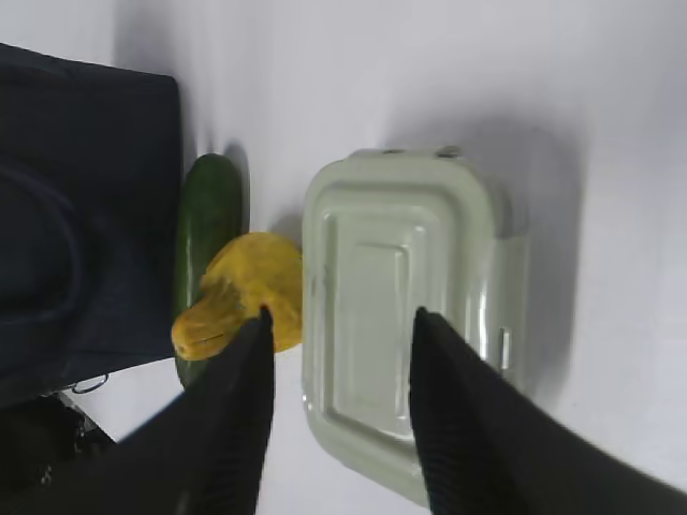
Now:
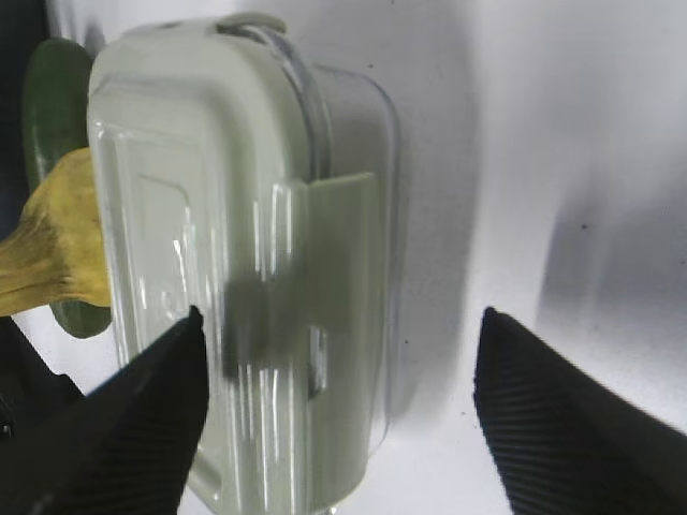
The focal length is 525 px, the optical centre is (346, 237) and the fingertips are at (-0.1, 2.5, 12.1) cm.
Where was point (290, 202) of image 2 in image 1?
[495, 250]
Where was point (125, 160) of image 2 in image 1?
[345, 233]
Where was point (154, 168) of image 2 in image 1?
[376, 237]
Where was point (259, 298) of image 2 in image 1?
[471, 311]
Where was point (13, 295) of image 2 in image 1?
[208, 342]
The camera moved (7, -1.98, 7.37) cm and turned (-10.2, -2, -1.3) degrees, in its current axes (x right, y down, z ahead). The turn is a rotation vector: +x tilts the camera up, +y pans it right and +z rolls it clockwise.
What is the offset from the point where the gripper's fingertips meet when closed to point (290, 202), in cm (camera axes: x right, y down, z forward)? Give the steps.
In image 1: (495, 250)
Lens distortion: small
Without the rotation = (495, 250) rotated by (10.2, 2, 1.3) degrees = (518, 159)
Shift in x = 518 - 290 = 228 px
Pixels from centre = 518 - 346 = 172 px
Depth = (focal length * move right - pixels from centre * move ahead) / shift = (525 * 7 - 172 * 7.37) / 228 = (3675 - 1267.64) / 228 = 2407.36 / 228 = 10.6 cm
Right of the camera = (x - centre x) * depth / focal length = (290 - 346) * 10.6 / 525 = -1.1 cm
Down from the camera = (y - centre y) * depth / focal length = (202 - 237) * 10.6 / 525 = -0.7 cm
From the fingertips = (right, down, depth) - fingertips = (-1.1, -0.7, 10.6) - (-0.1, 2.5, 12.1) = (-1.0, -3.2, -1.5) cm
Is that point where the fingertips would close? no
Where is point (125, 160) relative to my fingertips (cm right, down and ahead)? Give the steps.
In image 1: (345, 233)
Lens distortion: small
Without the rotation = (345, 233) rotated by (10.2, 2, 1.3) degrees = (365, 139)
Shift in x = 365 - 125 = 240 px
Pixels from centre = 365 - 346 = 19 px
Depth = (focal length * move right - pixels from centre * move ahead) / shift = (525 * 7 - 19 * 7.37) / 240 = (3675 - 140.03) / 240 = 3534.97 / 240 = 14.7 cm
Right of the camera = (x - centre x) * depth / focal length = (125 - 346) * 14.7 / 525 = -6.2 cm
Down from the camera = (y - centre y) * depth / focal length = (160 - 237) * 14.7 / 525 = -2.2 cm
From the fingertips = (right, down, depth) - fingertips = (-6.2, -2.2, 14.7) - (-0.1, 2.5, 12.1) = (-6.1, -4.7, 2.6) cm
Is that point where the fingertips would close? no
